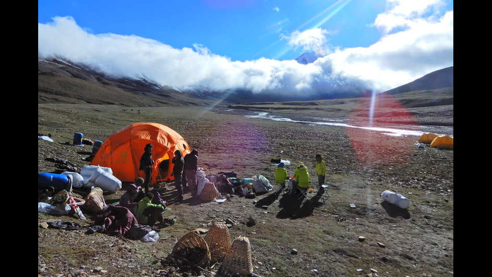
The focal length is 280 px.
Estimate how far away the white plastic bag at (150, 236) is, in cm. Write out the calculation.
Edge pixels: (140, 238), (159, 237)
True span ≈ 36.6 cm
Apparent span = √((159 − 140)² + (238 − 237)²) = 19 px
Depth = focal length × true span / apparent span = 280 × 36.6 / 19 = 539.4 cm
